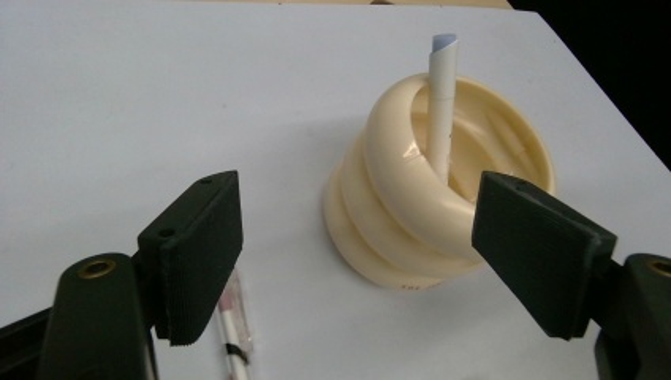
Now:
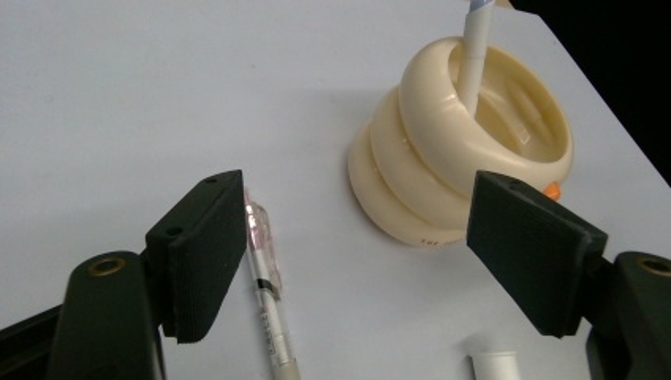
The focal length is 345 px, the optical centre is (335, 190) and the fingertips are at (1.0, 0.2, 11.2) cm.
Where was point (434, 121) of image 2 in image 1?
[397, 175]
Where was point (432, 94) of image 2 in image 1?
[395, 145]
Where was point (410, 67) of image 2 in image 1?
[374, 112]
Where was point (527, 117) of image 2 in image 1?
[511, 150]
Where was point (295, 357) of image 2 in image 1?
out of view
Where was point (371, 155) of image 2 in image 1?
[342, 201]
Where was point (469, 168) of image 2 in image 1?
[435, 226]
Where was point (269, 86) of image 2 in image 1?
[242, 125]
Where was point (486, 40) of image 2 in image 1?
[454, 78]
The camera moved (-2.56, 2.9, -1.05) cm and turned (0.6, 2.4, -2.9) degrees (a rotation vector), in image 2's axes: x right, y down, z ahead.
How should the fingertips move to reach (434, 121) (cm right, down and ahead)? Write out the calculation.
Match in image 1: (397, 175)
Lens distortion: small
With the camera's turn undone = (397, 175) rotated by (-0.6, -2.4, 2.9) degrees = (383, 181)
Shift in y = 181 - 121 = 60 px
Pixels from centre = 181 - 190 = -9 px
Depth = (focal length * move down - pixels from centre * move ahead) / shift = (345 * 2.9 - (-9) * (-1.05)) / 60 = (1000.5 - 9.45) / 60 = 991.05 / 60 = 16.5 cm
Right of the camera = (x - centre x) * depth / focal length = (434 - 335) * 16.5 / 345 = 4.7 cm
Down from the camera = (y - centre y) * depth / focal length = (121 - 190) * 16.5 / 345 = -3.3 cm
Offset = (right, down, depth) - fingertips = (4.7, -3.3, 16.5) - (1.0, 0.2, 11.2) = (3.7, -3.5, 5.3) cm
Between the fingers? no
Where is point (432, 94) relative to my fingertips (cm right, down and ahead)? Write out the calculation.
Match in image 1: (395, 145)
Lens distortion: small
With the camera's turn undone = (395, 145) rotated by (-0.6, -2.4, 2.9) degrees = (382, 152)
Shift in y = 152 - 94 = 58 px
Pixels from centre = 152 - 190 = -38 px
Depth = (focal length * move down - pixels from centre * move ahead) / shift = (345 * 2.9 - (-38) * (-1.05)) / 58 = (1000.5 - 39.9) / 58 = 960.6 / 58 = 16.6 cm
Right of the camera = (x - centre x) * depth / focal length = (432 - 335) * 16.6 / 345 = 4.7 cm
Down from the camera = (y - centre y) * depth / focal length = (94 - 190) * 16.6 / 345 = -4.6 cm
Offset = (right, down, depth) - fingertips = (4.7, -4.6, 16.6) - (1.0, 0.2, 11.2) = (3.7, -4.8, 5.4) cm
Between the fingers? no
